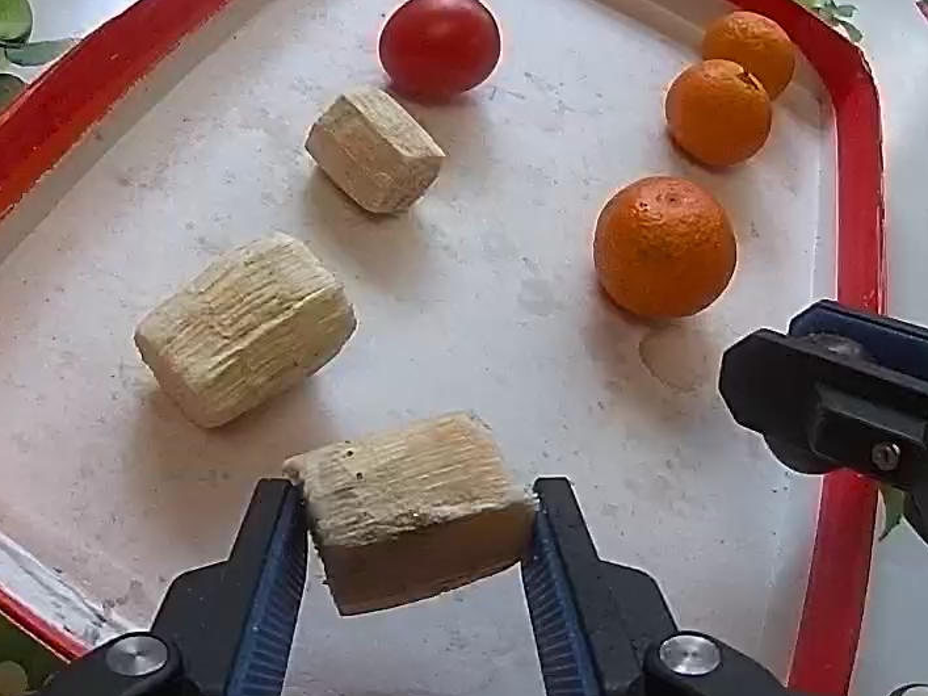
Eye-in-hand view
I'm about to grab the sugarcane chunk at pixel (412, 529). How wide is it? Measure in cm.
2.9cm
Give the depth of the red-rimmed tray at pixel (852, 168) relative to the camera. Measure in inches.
9.7in
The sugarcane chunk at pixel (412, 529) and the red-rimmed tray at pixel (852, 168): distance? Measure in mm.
222mm
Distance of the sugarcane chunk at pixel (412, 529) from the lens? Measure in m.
0.103m
